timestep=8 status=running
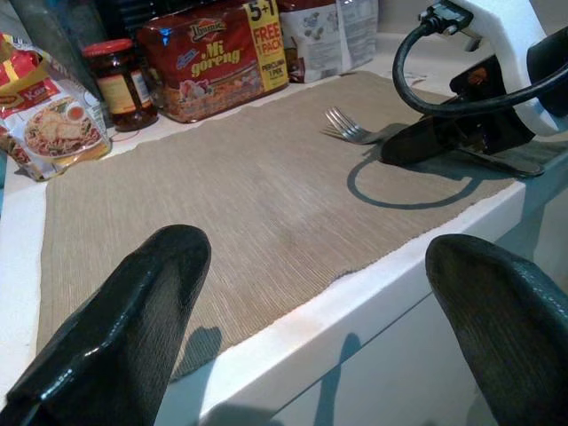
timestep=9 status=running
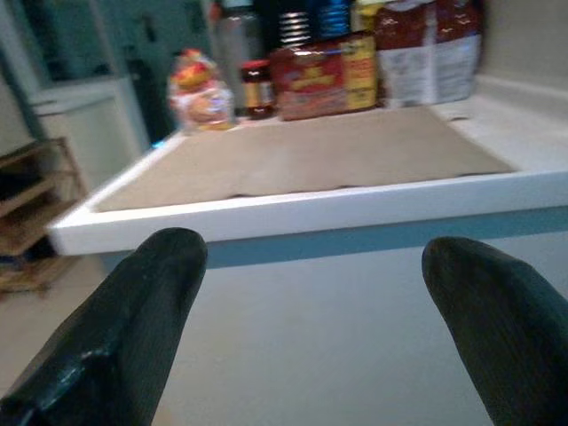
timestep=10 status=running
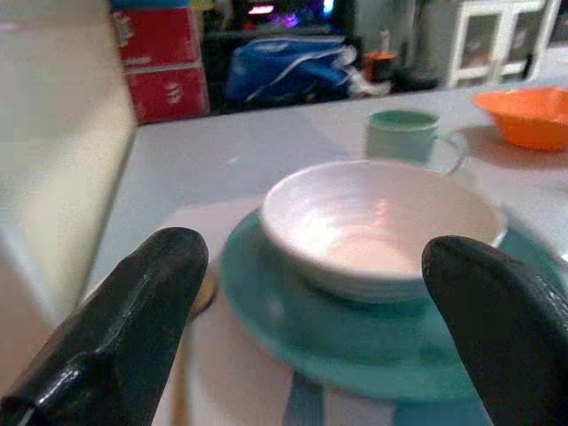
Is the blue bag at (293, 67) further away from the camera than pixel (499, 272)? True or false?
true
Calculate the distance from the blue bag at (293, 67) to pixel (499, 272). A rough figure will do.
Looks like 84 cm.
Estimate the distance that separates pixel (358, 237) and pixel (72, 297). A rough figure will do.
About 24 cm.
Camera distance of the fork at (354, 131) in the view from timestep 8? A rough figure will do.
36 cm, roughly.
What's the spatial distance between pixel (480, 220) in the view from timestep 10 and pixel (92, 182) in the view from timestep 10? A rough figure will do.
Around 39 cm.
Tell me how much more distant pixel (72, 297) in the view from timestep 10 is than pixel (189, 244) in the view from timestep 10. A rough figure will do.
Pixel (72, 297) in the view from timestep 10 is farther by 21 cm.
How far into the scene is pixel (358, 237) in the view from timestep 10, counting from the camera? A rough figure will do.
30 cm, roughly.
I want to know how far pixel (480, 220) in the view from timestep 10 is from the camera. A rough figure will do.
That's 24 cm.
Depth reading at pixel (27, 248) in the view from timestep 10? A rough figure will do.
25 cm from the camera.
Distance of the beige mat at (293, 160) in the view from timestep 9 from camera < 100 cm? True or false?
true
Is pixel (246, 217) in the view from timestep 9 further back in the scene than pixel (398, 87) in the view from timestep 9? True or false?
false
